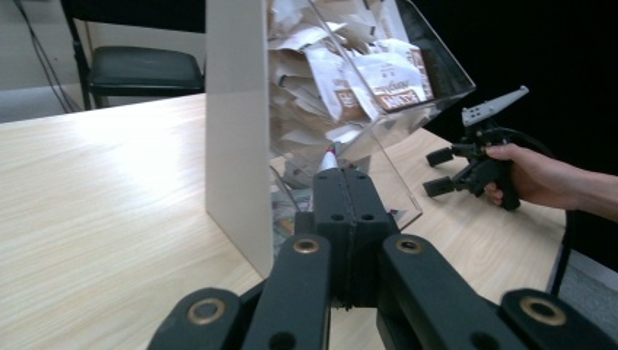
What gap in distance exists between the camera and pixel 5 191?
0.320 meters

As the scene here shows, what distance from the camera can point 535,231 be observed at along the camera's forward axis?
0.457m

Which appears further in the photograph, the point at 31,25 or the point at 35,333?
the point at 31,25

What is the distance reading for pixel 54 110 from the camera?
132.1 centimetres

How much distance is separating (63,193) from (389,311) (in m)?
0.382

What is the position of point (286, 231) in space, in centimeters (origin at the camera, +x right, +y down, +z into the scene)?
(-1.9, 4.6, 26.0)

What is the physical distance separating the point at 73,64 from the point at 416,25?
1672 millimetres

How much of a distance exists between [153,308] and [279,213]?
130mm

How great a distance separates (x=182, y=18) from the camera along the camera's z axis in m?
1.164

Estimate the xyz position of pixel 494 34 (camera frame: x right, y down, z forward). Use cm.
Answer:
(65.8, -50.0, 111.2)

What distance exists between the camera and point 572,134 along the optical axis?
3.580 feet

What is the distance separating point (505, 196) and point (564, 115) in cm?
88.2

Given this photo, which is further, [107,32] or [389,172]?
[107,32]

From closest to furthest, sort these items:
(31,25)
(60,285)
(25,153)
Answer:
(60,285), (25,153), (31,25)

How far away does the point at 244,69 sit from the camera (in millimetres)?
227

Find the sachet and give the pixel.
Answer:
(331, 158)

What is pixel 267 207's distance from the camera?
258mm

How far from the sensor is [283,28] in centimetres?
21.1
